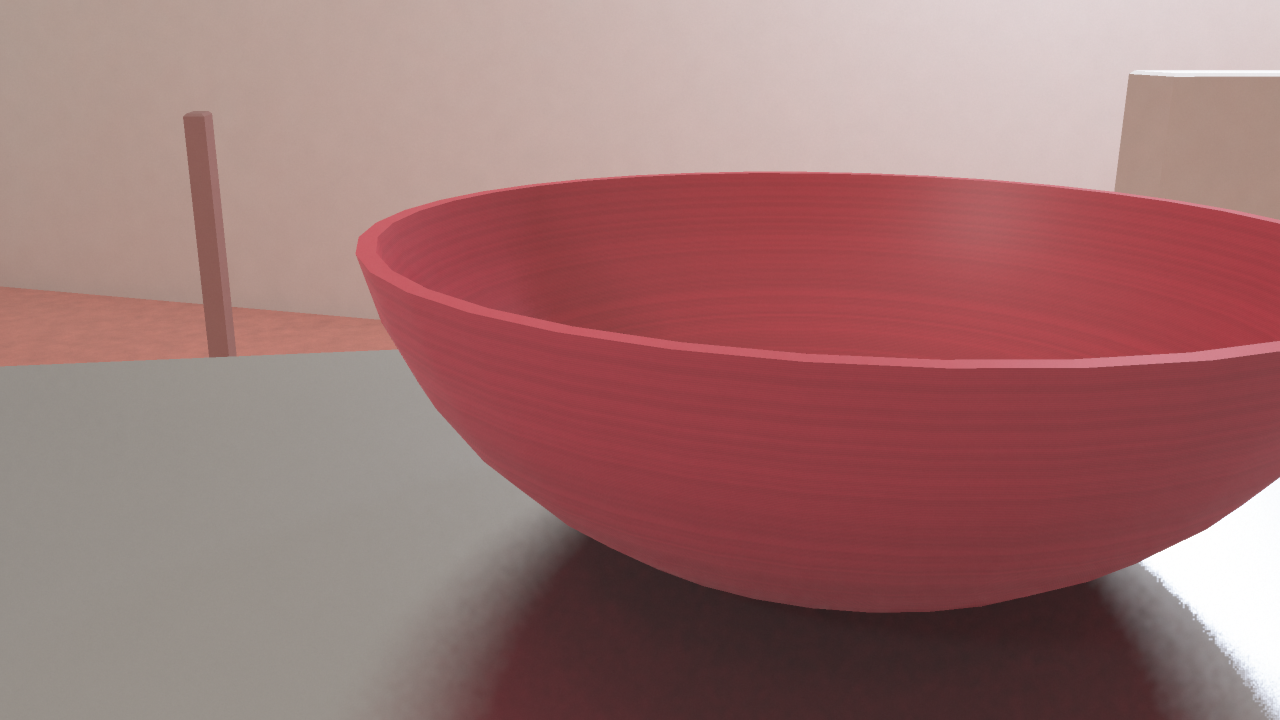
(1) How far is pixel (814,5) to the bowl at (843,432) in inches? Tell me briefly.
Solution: Estimated: 113.6 inches.
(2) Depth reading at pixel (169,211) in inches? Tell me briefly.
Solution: Depth: 140.8 inches.
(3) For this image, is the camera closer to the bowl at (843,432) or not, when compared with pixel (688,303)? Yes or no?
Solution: yes
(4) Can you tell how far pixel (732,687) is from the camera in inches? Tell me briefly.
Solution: 5.8 inches from the camera.
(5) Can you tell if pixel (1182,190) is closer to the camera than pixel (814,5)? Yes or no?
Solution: yes
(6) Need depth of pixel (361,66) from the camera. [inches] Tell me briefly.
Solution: Roughly 127.5 inches from the viewpoint.
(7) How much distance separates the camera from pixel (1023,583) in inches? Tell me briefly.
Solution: Estimated at 5.5 inches.
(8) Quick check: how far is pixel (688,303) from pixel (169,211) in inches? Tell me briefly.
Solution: Close to 145.0 inches.
